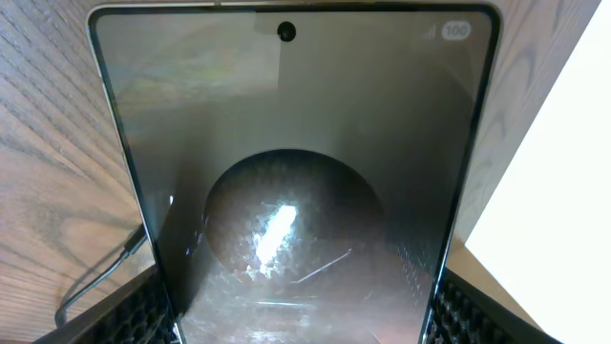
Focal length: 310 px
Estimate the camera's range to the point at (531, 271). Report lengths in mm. Approx. 759 mm.
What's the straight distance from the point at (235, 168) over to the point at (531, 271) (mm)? Approx. 922 mm.
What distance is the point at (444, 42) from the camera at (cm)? Approx. 6.4 cm.
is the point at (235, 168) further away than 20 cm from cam No.
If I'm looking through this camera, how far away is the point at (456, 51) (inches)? Approx. 2.5 in.
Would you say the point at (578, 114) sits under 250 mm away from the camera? No.
